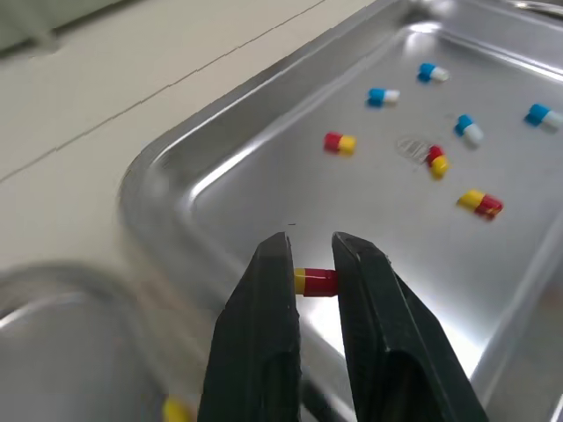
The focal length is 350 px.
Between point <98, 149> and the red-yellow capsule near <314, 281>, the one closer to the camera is the red-yellow capsule near <314, 281>.
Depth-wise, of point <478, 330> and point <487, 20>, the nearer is point <478, 330>.
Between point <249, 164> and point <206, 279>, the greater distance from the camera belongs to point <249, 164>.
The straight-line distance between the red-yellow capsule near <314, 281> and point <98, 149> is 0.177 m.
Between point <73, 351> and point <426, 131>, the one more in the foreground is point <73, 351>.
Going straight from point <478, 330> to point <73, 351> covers 0.165 m.
